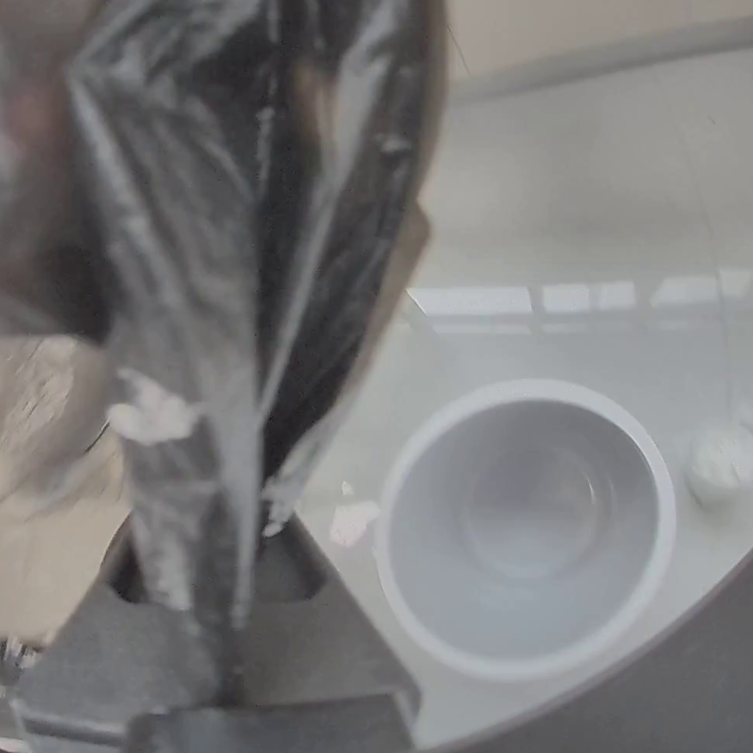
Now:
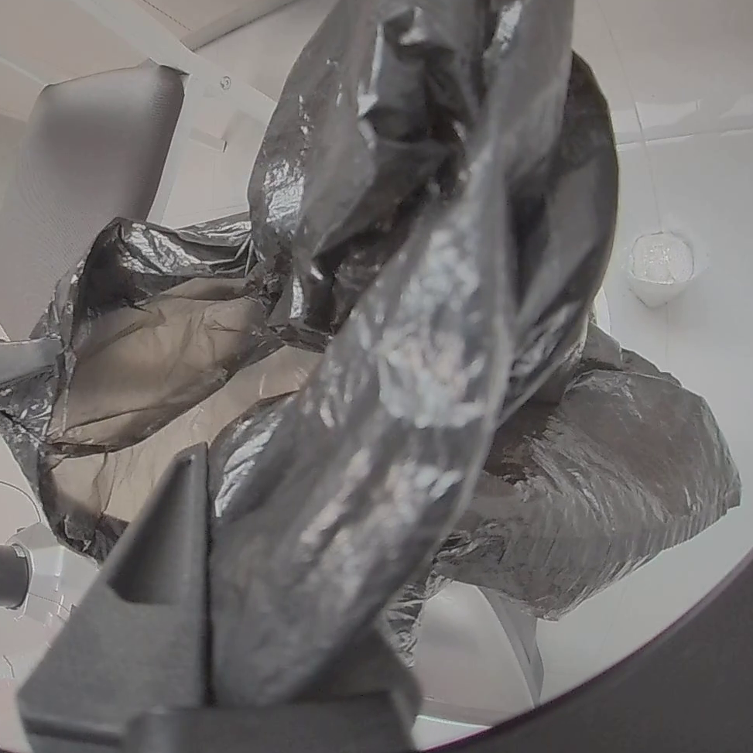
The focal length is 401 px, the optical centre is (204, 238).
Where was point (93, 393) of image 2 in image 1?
moved
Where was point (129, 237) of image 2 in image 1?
moved
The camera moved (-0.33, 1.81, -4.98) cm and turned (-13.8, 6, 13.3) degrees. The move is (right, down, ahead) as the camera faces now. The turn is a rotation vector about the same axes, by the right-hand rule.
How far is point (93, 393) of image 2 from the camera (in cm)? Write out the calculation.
Same point in image 1: it moved, so can't triangulate
Depth ≈ 15.2 cm
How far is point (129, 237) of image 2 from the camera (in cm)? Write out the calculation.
Same point in image 1: it moved, so can't triangulate
Depth ≈ 13.8 cm
